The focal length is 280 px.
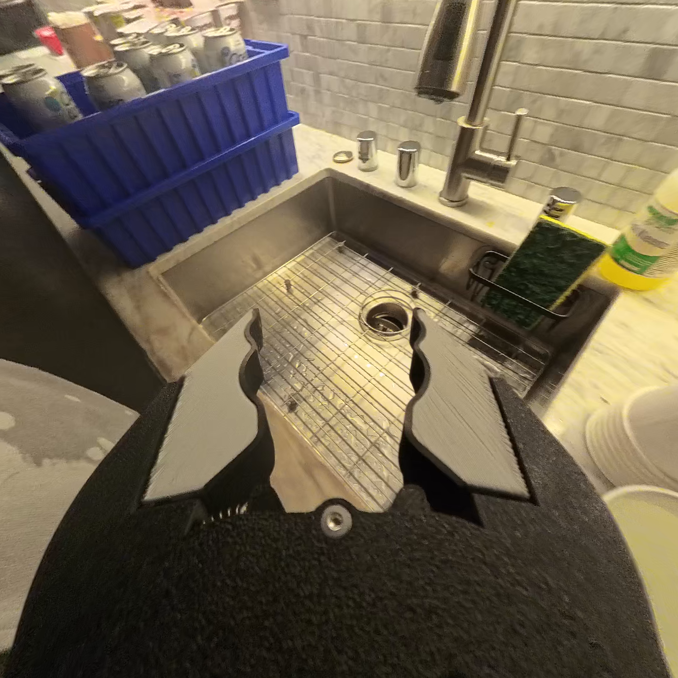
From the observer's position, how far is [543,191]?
18.70 inches

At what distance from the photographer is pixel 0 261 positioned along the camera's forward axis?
1.887 metres

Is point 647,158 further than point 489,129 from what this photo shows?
No

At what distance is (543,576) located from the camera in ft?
0.156

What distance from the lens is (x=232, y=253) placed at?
22.91 inches

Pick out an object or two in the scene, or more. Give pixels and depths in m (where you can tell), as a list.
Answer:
- wire grid [329, 352]
- blue bin [175, 147]: 0.424 m
- cans [114, 84]: 0.359 m
- green sponge [540, 271]: 0.414 m
- drain [382, 319]: 0.610 m

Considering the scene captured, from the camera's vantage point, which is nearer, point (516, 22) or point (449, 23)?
point (449, 23)

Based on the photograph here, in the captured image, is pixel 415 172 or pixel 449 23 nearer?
pixel 449 23

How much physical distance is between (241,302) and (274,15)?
0.628 meters

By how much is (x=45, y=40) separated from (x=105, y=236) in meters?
2.114

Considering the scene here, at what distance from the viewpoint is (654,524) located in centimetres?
16.2

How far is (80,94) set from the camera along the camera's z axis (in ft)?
1.608

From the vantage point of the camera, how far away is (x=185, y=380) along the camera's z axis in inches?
3.53

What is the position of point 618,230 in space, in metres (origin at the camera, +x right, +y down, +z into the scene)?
(0.428, -0.167, 0.436)

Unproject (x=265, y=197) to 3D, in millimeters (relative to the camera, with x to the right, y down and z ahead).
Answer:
(-147, -284, 572)

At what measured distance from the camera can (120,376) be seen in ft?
2.629

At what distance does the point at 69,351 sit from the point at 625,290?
7.137 ft

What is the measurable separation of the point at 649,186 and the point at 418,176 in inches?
13.47
